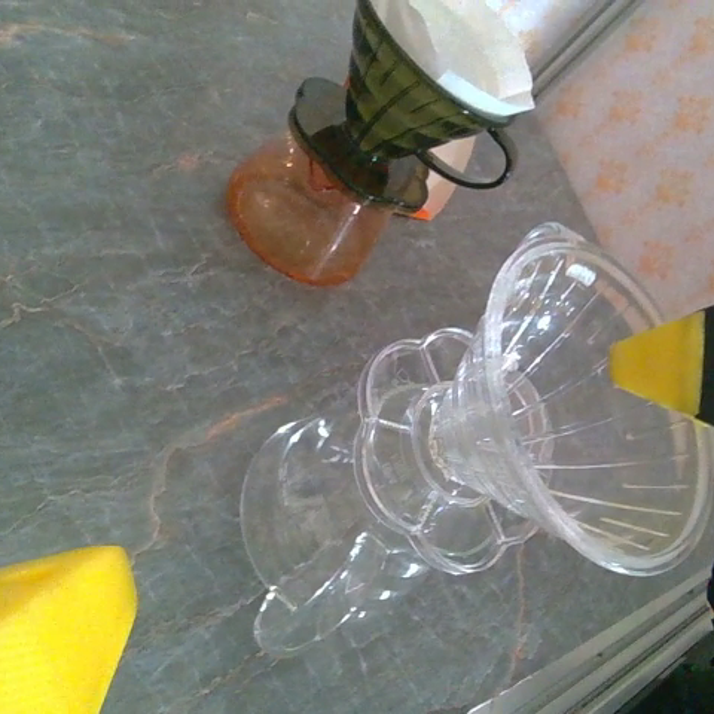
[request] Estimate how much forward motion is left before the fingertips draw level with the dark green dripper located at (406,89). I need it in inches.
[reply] 9.1
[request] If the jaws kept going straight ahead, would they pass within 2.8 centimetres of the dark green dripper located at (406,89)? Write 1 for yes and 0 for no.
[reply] 0
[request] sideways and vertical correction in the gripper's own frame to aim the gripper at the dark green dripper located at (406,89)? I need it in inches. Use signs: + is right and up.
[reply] (-0.3, 2.6)
